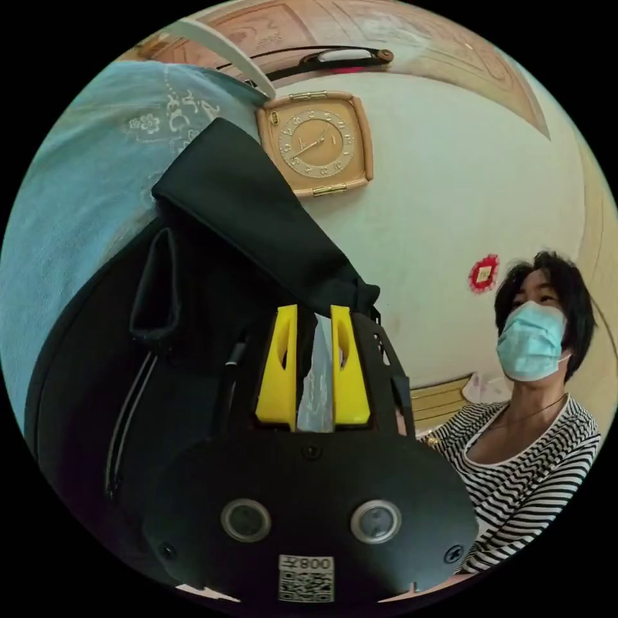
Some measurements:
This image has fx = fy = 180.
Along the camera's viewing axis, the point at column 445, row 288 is 90.1 cm out.
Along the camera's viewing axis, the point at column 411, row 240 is 74.4 cm out.
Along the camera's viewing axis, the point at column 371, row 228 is 73.3 cm out.
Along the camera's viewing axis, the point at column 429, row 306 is 100.5 cm out.
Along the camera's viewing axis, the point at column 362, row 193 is 62.8 cm out.
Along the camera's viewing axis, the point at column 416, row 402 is 166.6 cm out.
